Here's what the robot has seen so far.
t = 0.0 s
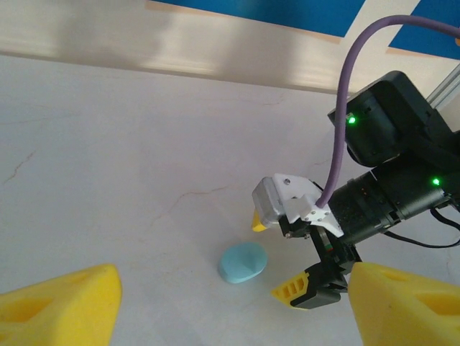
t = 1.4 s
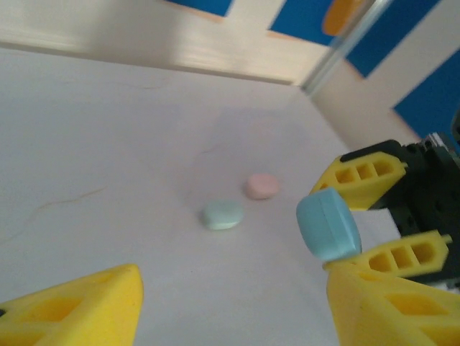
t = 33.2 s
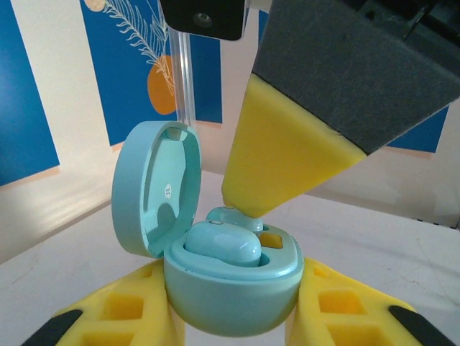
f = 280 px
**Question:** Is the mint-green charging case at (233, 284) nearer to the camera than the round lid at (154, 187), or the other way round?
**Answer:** The nearer one is the mint-green charging case.

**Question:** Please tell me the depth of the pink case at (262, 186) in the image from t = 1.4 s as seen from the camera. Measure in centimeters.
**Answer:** Somewhere near 48.2 centimeters.

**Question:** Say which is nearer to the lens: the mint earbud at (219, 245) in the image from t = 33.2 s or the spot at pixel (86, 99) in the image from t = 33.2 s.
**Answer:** The mint earbud at (219, 245) in the image from t = 33.2 s, by the look of it.

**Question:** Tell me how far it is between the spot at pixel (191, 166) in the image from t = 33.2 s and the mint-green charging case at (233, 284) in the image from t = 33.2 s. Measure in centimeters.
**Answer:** Approximately 5.6 centimeters.

